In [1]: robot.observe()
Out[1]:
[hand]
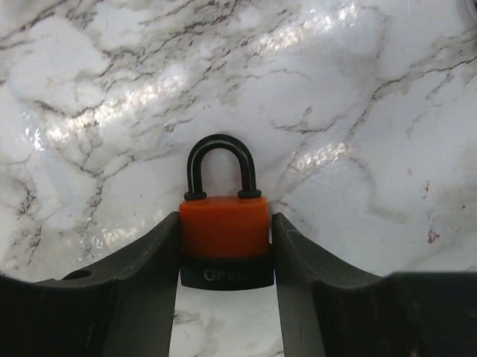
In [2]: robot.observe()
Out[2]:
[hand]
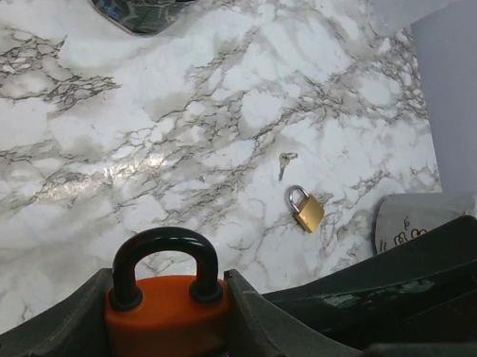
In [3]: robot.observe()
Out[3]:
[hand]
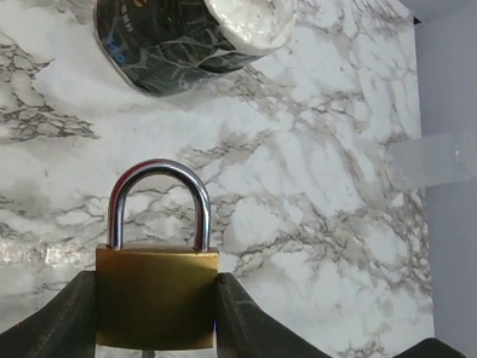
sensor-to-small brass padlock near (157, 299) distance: 14.1 cm
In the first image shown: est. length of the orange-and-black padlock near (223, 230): 7.3 cm
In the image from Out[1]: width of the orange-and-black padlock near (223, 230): 4.2 cm
